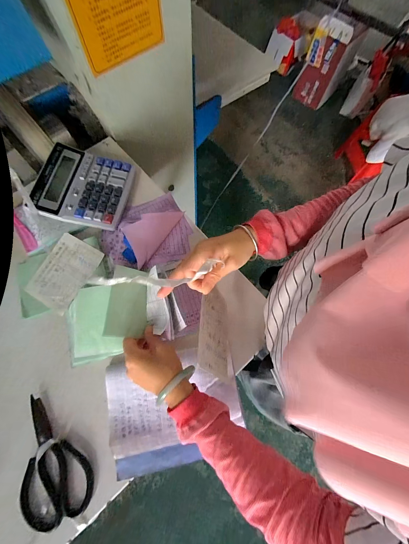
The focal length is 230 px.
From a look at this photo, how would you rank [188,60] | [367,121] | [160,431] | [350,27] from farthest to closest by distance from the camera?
[367,121] → [350,27] → [188,60] → [160,431]

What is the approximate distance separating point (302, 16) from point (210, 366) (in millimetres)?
2595

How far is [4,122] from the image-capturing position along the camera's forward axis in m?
0.490

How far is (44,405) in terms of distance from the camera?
1.215ft

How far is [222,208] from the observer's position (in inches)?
59.81

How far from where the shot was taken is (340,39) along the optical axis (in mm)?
1418

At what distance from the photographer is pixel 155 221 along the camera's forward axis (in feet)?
1.374

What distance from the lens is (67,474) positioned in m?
0.344

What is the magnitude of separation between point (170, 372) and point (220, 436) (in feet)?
0.312

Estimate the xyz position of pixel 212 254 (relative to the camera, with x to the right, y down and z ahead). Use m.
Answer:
(0.011, -0.023, 0.313)

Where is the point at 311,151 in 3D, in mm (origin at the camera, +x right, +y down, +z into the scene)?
(761, -855, 1652)

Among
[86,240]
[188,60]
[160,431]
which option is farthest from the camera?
[188,60]

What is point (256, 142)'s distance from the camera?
5.327 ft

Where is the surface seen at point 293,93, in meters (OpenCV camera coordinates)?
(0.647, -1.301, 1.694)

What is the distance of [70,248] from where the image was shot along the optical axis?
43.5 centimetres

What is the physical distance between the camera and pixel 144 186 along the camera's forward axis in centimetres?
49.1

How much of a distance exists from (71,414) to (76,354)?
0.295 feet

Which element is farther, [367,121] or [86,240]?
[367,121]

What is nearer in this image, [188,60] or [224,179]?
[188,60]

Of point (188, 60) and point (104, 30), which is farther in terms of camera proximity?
point (188, 60)

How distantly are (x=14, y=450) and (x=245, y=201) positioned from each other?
1527mm

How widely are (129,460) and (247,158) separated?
1.678 meters

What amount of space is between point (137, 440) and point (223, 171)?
1.612 meters
